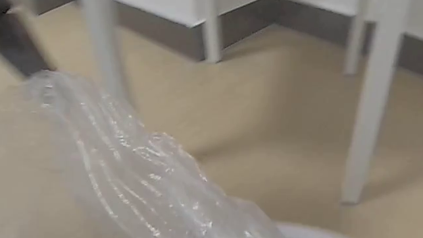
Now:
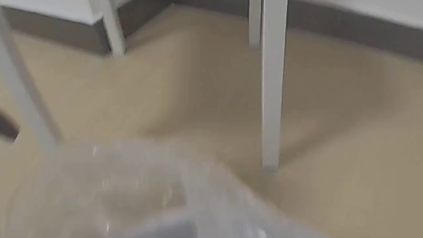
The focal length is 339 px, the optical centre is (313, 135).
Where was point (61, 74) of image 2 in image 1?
[153, 69]
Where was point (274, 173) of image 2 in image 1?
[352, 206]
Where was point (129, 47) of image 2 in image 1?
[224, 57]
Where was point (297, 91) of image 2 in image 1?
[387, 126]
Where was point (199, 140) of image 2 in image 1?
[280, 158]
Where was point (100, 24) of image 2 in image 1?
[200, 29]
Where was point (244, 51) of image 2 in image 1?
[338, 78]
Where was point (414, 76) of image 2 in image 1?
out of view
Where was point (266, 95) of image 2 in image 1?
[363, 120]
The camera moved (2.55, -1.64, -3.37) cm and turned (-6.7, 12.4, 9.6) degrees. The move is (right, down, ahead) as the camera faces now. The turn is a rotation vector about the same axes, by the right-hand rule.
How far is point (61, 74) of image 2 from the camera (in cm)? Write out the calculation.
In image 1: (153, 69)
Lens distortion: too large to triangulate
Depth ~ 67.5 cm
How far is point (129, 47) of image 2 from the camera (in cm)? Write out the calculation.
In image 1: (224, 57)
Lens distortion: too large to triangulate
Depth ~ 76.4 cm
